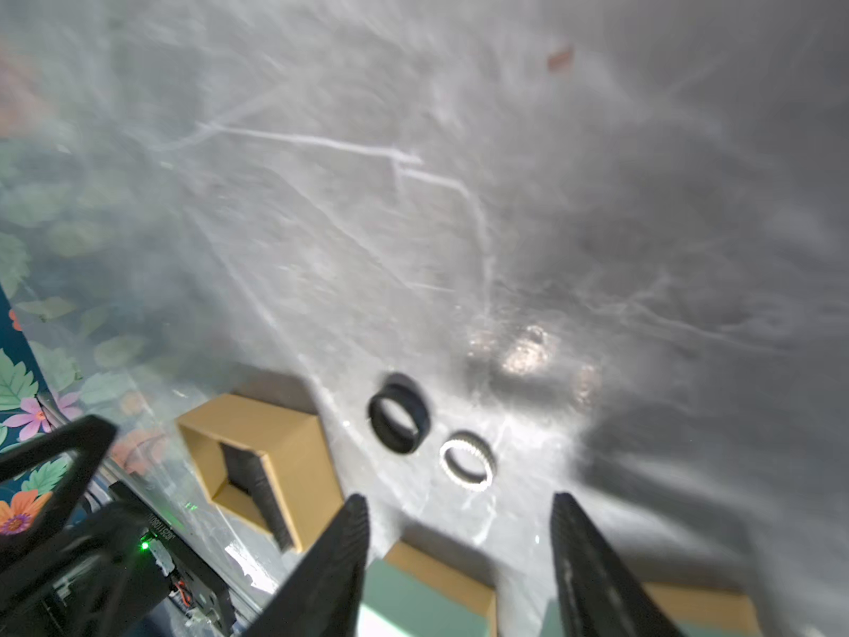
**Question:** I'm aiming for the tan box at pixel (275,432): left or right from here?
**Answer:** Left!

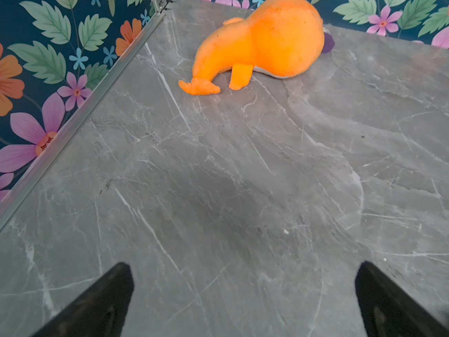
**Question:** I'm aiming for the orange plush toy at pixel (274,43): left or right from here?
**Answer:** Right!

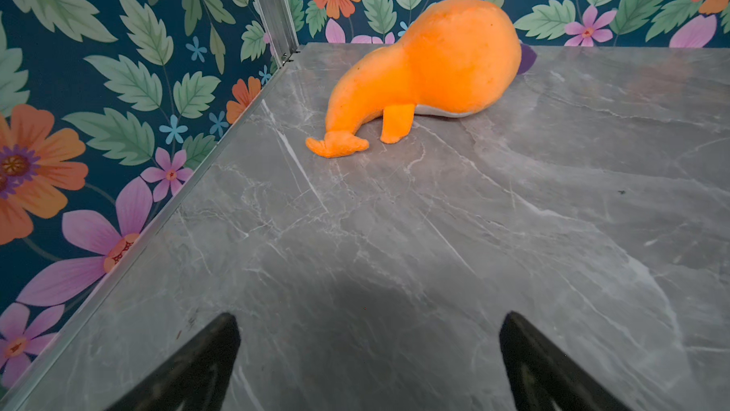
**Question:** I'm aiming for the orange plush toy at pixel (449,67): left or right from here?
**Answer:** Right!

